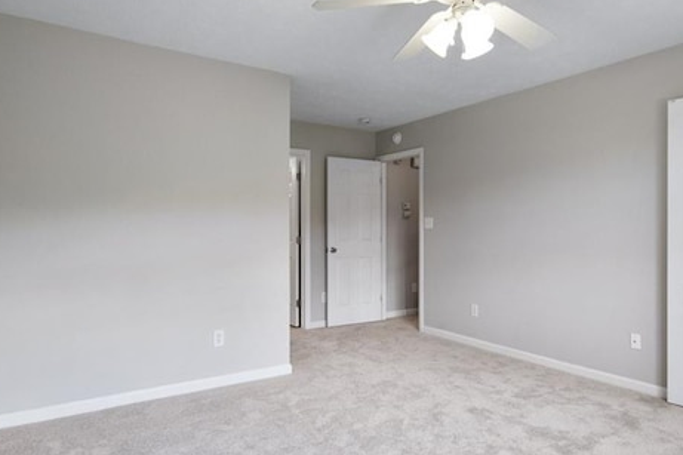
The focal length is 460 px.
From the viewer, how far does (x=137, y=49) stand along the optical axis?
318cm

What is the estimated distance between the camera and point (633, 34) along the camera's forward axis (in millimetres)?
2871

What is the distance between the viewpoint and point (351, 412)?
291cm

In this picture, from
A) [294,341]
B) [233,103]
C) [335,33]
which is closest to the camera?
[335,33]

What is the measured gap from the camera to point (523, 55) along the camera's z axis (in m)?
3.26

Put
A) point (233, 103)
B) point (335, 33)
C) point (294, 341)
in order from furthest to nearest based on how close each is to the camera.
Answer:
1. point (294, 341)
2. point (233, 103)
3. point (335, 33)

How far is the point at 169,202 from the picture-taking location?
3300 mm

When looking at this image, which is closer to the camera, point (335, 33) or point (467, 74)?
point (335, 33)

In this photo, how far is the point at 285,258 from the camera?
376 cm

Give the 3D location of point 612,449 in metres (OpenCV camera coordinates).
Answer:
(1.42, 1.17, 2.37)

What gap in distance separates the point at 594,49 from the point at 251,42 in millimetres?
2345

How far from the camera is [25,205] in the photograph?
2.84 metres

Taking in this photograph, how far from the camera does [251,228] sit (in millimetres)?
3624

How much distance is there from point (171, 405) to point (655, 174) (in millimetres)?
3669

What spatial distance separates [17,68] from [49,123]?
34 cm

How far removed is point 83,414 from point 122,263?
0.96m

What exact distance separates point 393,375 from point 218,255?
1.65 meters

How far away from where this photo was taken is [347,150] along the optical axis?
5.70m

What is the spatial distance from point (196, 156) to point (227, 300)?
109 centimetres

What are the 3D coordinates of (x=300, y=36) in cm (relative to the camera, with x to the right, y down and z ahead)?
(-26, -123, 297)

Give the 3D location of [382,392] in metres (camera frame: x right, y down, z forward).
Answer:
(0.30, 1.17, 3.27)

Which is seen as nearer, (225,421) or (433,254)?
(225,421)
